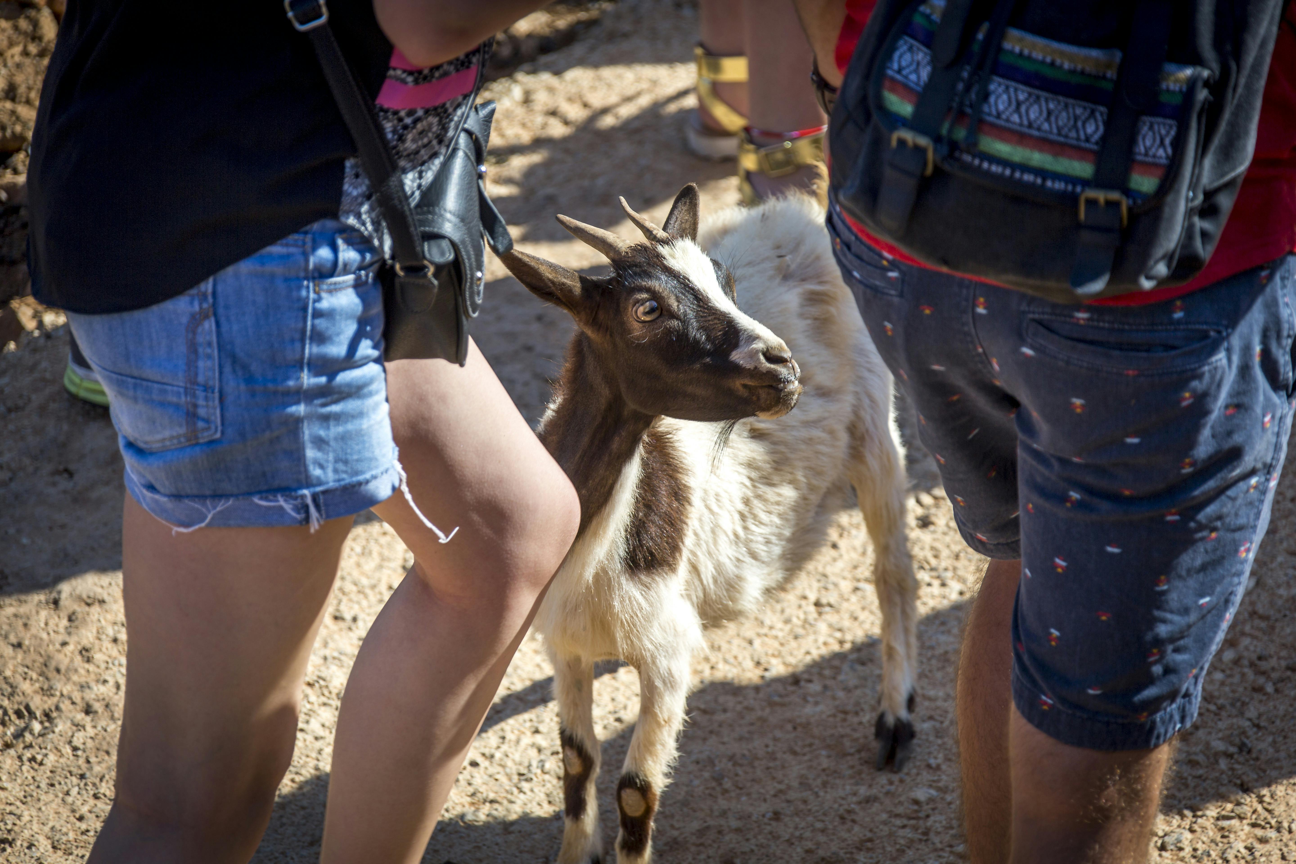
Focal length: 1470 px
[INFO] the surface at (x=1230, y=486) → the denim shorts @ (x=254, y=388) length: 25.2 inches
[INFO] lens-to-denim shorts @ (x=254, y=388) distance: 37.9 inches
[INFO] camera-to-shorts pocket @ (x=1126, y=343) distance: 36.7 inches
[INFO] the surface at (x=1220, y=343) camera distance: 36.4 inches
